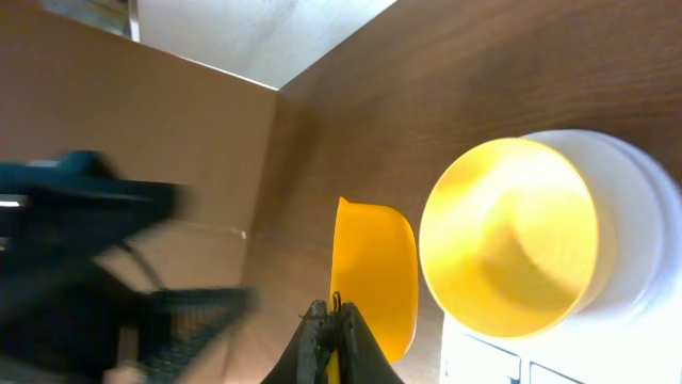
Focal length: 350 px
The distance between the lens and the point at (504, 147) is 0.217m.
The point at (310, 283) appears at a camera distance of 0.583m.
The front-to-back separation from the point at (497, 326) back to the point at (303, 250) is 0.429m.
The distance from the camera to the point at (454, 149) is 0.363m.
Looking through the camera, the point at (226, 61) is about 0.854m away.
